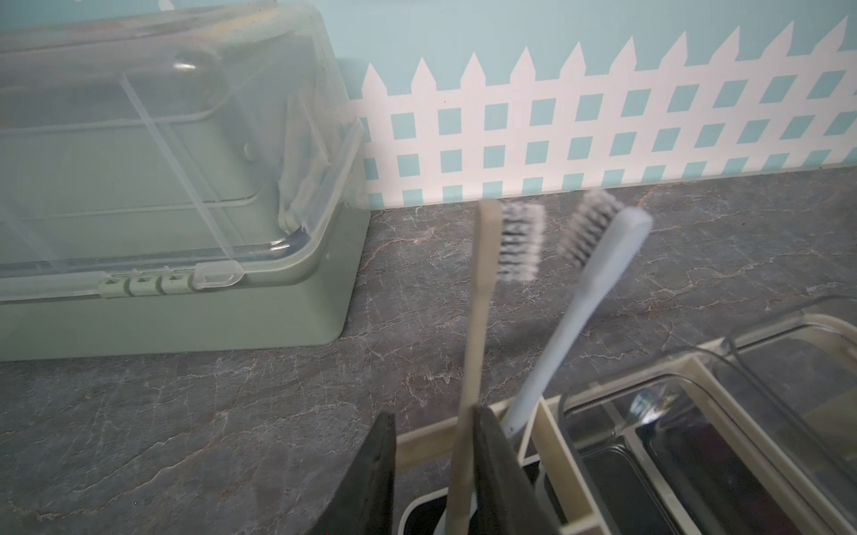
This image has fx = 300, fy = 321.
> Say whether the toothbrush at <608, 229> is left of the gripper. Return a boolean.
false
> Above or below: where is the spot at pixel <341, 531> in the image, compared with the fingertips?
below
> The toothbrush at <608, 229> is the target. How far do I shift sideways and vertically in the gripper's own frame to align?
4.4 cm to the right / 6.0 cm up
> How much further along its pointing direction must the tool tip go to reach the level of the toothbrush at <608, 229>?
0.8 cm
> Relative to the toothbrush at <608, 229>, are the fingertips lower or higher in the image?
lower
